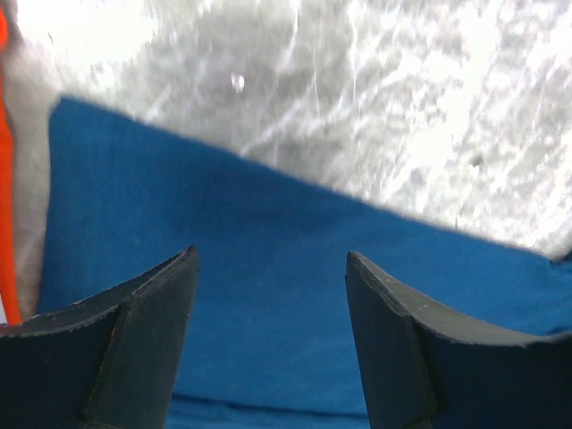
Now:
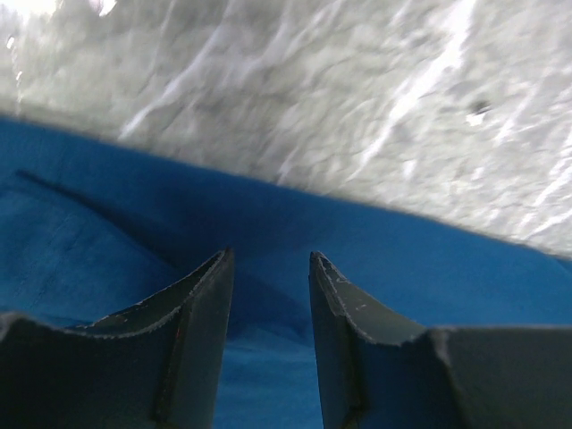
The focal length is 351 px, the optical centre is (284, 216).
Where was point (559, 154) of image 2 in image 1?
[546, 205]
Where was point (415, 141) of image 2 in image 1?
[427, 184]
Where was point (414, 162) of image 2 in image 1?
[426, 199]
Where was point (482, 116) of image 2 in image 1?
[479, 170]
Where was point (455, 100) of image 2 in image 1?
[458, 156]
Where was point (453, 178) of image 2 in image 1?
[457, 214]
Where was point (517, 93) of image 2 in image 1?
[508, 155]
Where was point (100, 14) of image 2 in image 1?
[236, 89]
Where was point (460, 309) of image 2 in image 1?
hidden
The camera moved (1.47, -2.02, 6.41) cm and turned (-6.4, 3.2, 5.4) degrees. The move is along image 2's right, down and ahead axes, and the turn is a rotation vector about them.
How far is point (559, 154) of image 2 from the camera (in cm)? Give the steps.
Same point in image 1: (546, 205)
Lens distortion: small
Corrected for the turn = (546, 205) rotated by (6.4, -3.2, -5.4) degrees = (516, 143)
Shift in x = 516 − 559 = -43 px
Pixels from centre = 516 − 284 = 232 px
Depth = (focal length × move right − pixels from centre × move ahead) / shift = (351 × 1.47 − 232 × 6.41) / (-43) = (515.97 − 1487.12) / (-43) = -971.15 / (-43) = 22.6 cm
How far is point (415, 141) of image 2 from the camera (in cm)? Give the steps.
Same point in image 1: (427, 184)
Lens distortion: small
Corrected for the turn = (427, 184) rotated by (6.4, -3.2, -5.4) degrees = (402, 133)
Shift in x = 402 − 415 = -13 px
Pixels from centre = 402 − 284 = 118 px
Depth = (focal length × move right − pixels from centre × move ahead) / shift = (351 × 1.47 − 118 × 6.41) / (-13) = (515.97 − 756.38) / (-13) = -240.41 / (-13) = 18.5 cm
